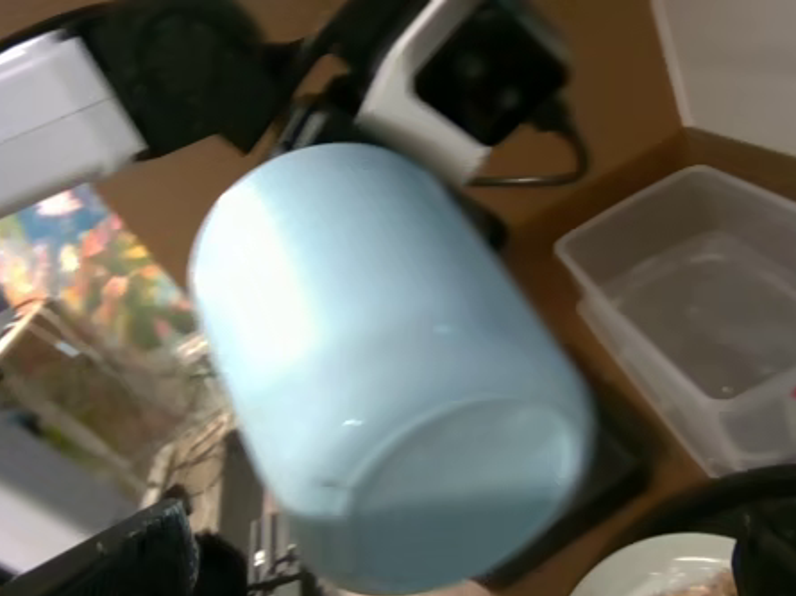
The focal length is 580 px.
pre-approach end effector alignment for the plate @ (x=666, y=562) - 15.1 centimetres to the right, then 26.3 centimetres down
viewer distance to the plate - 42.0 centimetres
